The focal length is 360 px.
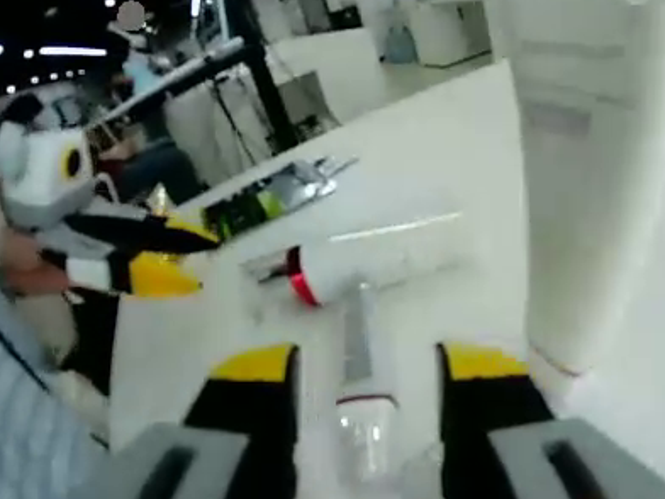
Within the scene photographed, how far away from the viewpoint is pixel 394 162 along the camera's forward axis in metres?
0.397

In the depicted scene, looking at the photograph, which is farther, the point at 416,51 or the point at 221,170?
the point at 416,51

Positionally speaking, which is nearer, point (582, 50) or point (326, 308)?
point (582, 50)

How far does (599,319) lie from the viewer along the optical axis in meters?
0.099

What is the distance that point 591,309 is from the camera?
9.9 centimetres

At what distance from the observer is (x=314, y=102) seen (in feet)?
6.332

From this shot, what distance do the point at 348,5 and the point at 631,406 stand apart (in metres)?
4.439

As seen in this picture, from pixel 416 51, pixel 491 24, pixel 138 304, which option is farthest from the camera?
pixel 416 51

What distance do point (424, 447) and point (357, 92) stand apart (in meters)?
2.012

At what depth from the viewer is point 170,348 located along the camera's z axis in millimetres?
274

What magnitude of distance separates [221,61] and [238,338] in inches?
18.83

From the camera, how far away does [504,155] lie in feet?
1.079

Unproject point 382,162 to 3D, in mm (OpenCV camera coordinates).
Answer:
(59, -103, 406)

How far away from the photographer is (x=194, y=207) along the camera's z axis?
19.07 inches

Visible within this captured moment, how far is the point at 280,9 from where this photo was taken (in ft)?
13.483

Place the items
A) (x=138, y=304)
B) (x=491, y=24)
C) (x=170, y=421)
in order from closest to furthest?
1. (x=170, y=421)
2. (x=138, y=304)
3. (x=491, y=24)

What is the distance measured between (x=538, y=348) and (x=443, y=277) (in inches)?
4.29

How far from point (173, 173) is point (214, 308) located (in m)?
1.395

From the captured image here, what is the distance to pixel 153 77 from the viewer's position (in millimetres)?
692

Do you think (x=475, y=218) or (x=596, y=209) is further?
(x=475, y=218)

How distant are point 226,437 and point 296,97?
2069 millimetres

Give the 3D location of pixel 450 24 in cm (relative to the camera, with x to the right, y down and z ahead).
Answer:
(111.9, -214.8, 278.8)

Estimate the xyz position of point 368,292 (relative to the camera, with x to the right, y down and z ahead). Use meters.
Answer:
(0.022, 0.027, 0.220)
